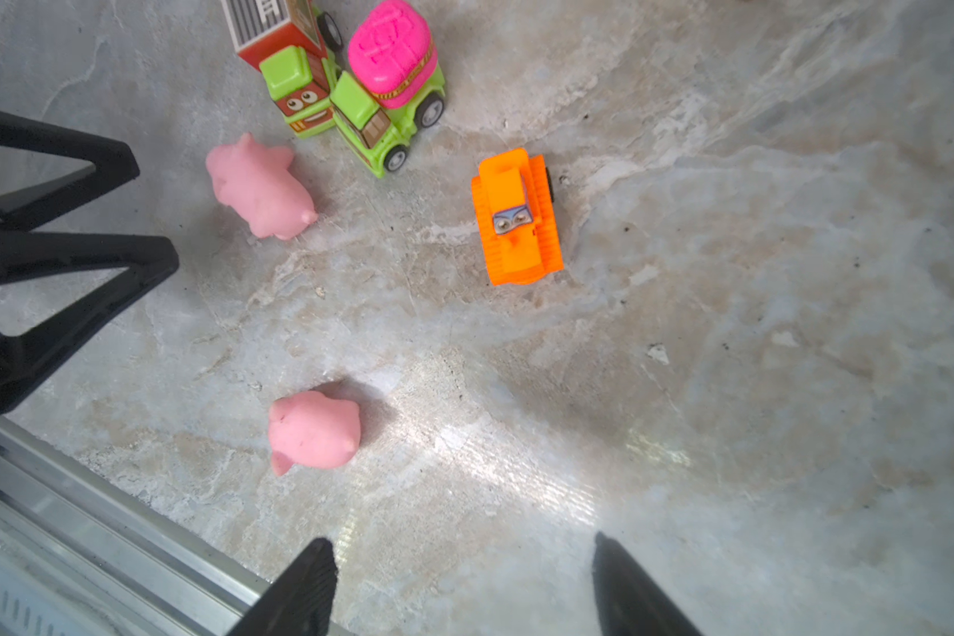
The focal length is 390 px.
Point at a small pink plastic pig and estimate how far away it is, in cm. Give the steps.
Pixel: (258, 187)
Endpoints: (223, 203), (292, 176)
Size in the image = √((292 - 223)² + (203 - 176)²) = 74 px
True size ≈ 3.4 cm
Distance = focal length × true size / size in the image = 390 × 3.4 / 74 = 17.9 cm
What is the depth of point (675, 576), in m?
0.159
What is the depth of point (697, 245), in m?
0.146
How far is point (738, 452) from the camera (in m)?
0.149
